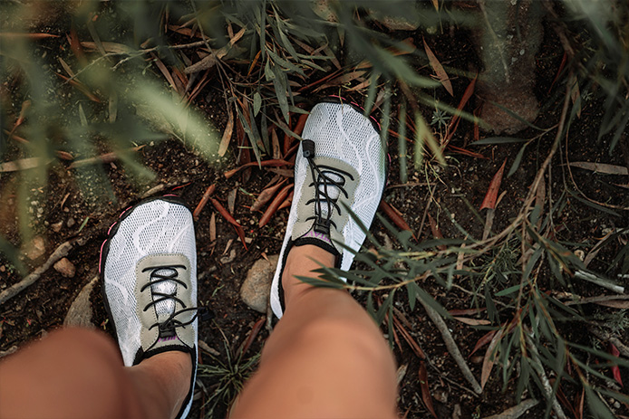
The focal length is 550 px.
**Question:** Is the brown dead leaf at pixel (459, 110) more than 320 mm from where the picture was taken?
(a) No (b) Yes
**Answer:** b

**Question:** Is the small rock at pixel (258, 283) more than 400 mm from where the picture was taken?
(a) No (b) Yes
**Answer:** b

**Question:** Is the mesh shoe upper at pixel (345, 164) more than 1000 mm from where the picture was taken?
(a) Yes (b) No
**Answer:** b

